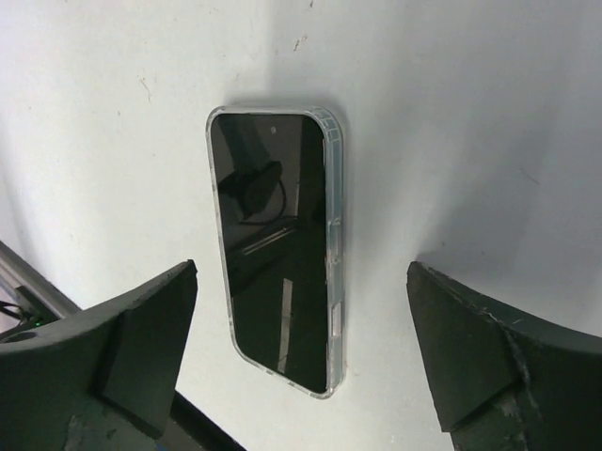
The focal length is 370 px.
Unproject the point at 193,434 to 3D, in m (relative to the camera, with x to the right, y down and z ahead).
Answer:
(-0.102, 0.188, 0.331)

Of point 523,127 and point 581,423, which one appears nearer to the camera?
point 581,423

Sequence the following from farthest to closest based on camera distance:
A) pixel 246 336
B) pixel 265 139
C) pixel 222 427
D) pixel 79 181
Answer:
pixel 79 181 > pixel 222 427 > pixel 246 336 > pixel 265 139

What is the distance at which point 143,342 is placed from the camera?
0.100 meters

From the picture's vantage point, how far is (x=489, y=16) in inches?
4.41

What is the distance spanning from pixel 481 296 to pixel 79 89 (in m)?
0.304

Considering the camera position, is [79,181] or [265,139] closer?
[265,139]

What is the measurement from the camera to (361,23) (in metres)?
0.136

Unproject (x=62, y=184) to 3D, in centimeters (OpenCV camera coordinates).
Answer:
(-22.9, -4.1, 34.4)

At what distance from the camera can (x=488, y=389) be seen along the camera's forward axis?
3.31 inches

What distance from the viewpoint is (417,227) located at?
147mm

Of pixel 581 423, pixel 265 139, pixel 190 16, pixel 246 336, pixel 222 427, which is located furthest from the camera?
pixel 222 427

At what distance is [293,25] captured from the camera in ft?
0.501

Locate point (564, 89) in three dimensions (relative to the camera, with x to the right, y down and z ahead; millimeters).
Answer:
(76, -41, 107)

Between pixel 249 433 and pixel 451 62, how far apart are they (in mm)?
274

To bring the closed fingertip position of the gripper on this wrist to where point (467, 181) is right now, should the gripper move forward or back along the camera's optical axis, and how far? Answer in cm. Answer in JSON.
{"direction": "back", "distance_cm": 1.9}

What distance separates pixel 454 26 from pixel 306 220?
0.302 feet

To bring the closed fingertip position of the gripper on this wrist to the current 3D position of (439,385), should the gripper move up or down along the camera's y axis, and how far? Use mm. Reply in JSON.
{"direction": "down", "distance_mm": 33}

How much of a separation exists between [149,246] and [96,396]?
21.7cm

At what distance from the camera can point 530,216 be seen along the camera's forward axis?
0.399ft

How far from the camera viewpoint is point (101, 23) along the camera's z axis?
0.763ft

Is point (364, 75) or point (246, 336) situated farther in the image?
point (246, 336)

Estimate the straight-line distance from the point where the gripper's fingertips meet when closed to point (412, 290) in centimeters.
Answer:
4.4

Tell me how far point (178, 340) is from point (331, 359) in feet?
0.279

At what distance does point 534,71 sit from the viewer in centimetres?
11.0

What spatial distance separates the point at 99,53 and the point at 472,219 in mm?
255

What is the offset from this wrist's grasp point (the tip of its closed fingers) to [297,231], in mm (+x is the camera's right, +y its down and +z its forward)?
(-2, -15, 21)
